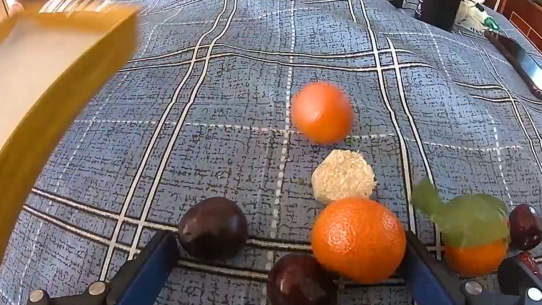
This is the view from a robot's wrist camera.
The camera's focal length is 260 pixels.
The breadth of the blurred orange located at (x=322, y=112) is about 3 centimetres.
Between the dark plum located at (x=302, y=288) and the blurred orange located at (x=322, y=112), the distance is 9 centimetres.
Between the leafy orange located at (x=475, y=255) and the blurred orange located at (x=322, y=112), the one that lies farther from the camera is the blurred orange.
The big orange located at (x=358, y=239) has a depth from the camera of 8 centimetres.
